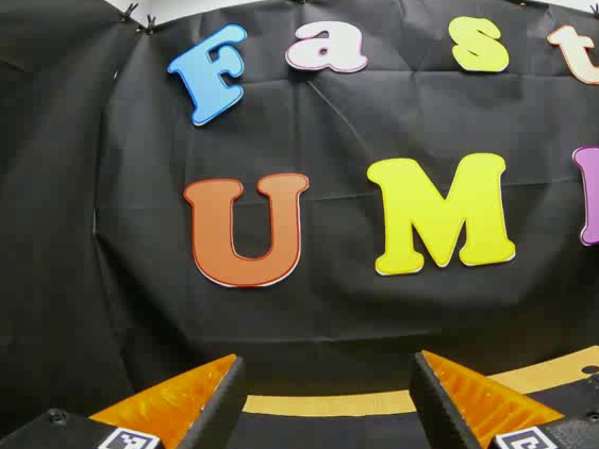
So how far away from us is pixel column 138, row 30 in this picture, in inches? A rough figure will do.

Depth: 38 inches.

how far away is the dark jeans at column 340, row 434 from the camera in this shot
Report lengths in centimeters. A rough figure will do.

I'd say 55 centimeters.

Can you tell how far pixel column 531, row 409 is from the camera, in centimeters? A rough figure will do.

Maybe 7 centimeters.

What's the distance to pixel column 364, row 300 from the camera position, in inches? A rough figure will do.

I'd say 33 inches.

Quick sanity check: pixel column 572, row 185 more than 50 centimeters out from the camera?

Yep

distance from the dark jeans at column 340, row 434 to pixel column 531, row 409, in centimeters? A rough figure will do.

Somewhere around 63 centimeters.

